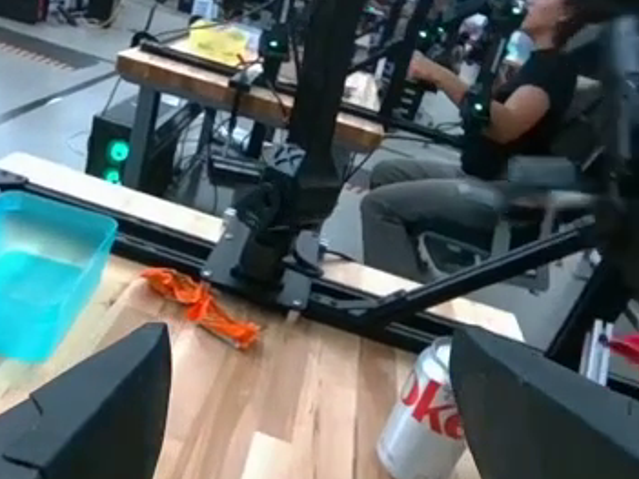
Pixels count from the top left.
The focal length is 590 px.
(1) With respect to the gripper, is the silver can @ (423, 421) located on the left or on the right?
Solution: right
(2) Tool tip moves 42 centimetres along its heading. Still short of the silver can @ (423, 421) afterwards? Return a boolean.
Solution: false
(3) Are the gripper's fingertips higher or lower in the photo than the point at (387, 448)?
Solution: higher
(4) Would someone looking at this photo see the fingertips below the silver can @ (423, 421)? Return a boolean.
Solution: false
